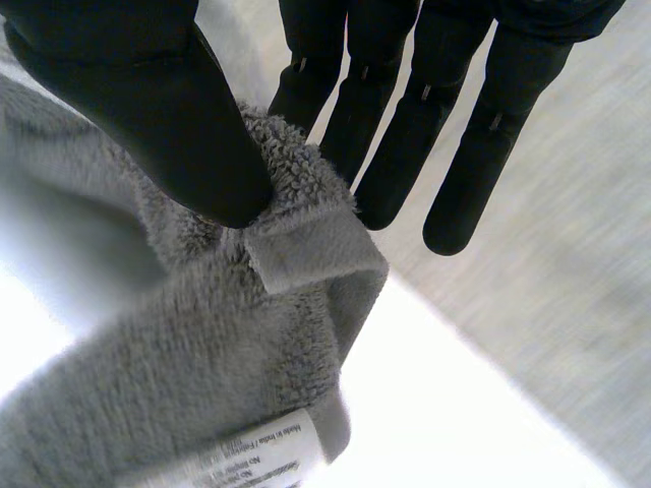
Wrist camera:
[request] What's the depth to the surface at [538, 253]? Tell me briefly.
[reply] About 0.458 metres from the camera.
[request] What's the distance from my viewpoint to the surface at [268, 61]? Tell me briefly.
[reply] About 0.605 metres.
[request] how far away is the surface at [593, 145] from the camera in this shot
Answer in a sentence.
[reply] I'd estimate 0.427 metres.
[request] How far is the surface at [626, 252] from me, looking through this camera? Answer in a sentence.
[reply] It's 0.422 metres away.
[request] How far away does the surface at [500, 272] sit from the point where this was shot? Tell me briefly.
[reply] Roughly 0.475 metres.
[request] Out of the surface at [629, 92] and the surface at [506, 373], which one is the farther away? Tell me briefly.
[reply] The surface at [506, 373], I'd say.
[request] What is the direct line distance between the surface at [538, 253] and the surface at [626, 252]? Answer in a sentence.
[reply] It comes to 0.083 metres.
